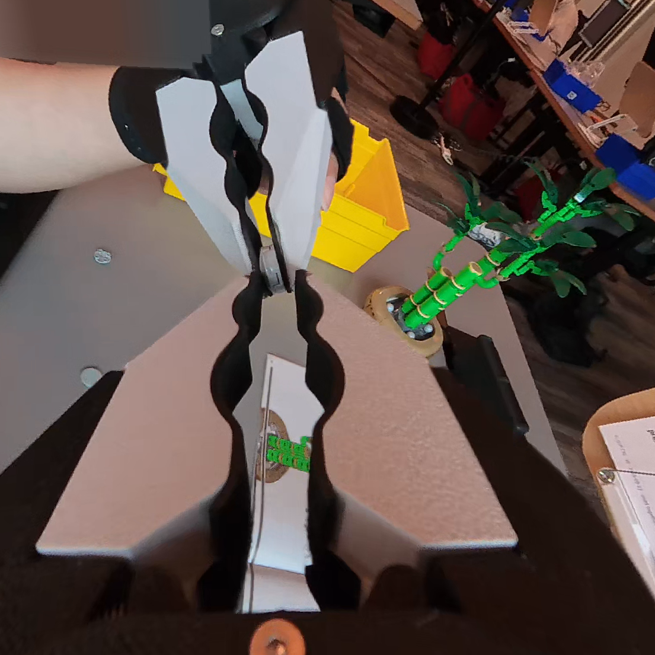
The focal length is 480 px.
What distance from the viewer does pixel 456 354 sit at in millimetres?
662

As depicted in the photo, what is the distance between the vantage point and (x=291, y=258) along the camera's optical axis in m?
0.15

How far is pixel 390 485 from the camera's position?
7.4cm

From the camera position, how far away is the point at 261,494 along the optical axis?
38.1 cm

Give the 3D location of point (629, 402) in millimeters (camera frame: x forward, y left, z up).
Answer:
(457, -268, -67)

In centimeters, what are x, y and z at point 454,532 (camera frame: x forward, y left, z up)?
(6.8, -1.7, -2.8)

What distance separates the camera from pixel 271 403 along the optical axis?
1.458 feet

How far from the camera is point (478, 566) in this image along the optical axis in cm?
6.4

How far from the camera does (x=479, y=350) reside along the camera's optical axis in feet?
2.00

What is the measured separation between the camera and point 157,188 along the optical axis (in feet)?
1.74

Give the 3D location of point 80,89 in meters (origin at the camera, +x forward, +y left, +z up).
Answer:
(0.331, 0.182, 0.175)

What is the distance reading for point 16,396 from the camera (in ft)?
1.06
